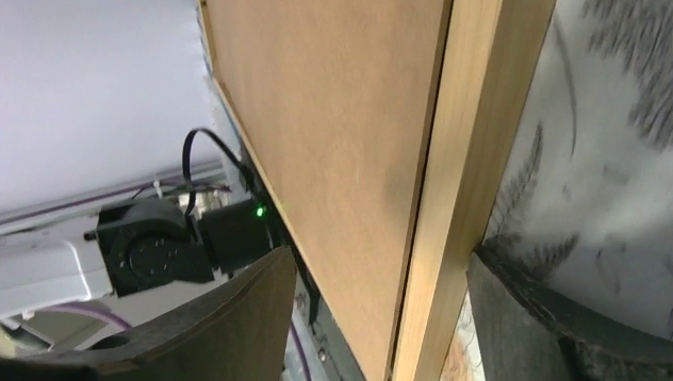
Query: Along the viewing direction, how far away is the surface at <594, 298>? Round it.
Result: 0.10 m
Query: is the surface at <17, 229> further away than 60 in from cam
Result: no
